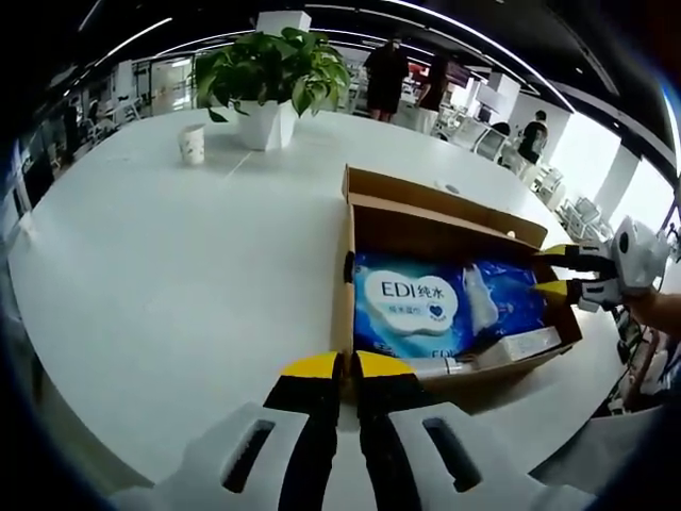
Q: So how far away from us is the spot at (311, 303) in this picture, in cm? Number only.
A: 23.1
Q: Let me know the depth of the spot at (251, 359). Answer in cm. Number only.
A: 17.7
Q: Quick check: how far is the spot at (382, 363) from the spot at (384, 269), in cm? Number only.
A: 15.0
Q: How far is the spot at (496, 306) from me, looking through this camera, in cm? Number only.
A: 19.9
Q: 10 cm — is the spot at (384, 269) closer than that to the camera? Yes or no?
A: No
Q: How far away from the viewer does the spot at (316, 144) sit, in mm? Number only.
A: 543
